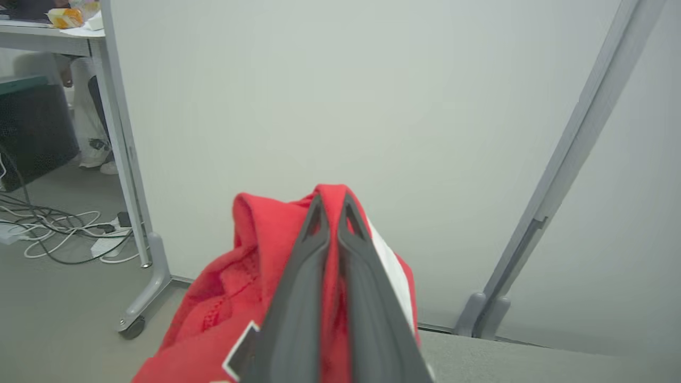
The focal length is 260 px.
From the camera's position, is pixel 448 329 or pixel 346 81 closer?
pixel 346 81

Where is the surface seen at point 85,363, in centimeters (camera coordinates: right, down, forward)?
(-68.9, 48.3, 65.6)

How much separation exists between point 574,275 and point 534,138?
406mm

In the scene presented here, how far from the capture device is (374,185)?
0.61m

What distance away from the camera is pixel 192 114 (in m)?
0.58

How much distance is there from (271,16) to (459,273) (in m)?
0.74

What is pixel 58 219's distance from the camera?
3.694 ft

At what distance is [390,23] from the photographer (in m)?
0.46

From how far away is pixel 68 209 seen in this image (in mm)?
1200

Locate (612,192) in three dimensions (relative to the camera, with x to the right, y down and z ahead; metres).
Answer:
(0.594, 0.016, 0.537)

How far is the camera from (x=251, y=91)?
1.794ft

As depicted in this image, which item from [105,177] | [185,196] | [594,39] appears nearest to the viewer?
[594,39]

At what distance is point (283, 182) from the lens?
0.64 meters

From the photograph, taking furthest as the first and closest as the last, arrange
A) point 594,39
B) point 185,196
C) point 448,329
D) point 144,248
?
1. point 144,248
2. point 448,329
3. point 185,196
4. point 594,39

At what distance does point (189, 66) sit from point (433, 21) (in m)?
0.49

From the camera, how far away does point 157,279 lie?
0.83m

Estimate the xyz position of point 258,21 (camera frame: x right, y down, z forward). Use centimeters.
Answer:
(-15.3, -31.2, 48.3)

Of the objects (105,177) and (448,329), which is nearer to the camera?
(448,329)

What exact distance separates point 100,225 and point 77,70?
3.454 feet

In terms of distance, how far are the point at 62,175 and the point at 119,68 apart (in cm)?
145.4

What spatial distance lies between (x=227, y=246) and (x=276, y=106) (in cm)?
44.1

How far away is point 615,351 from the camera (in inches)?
28.96

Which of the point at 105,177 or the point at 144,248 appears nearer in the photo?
the point at 144,248
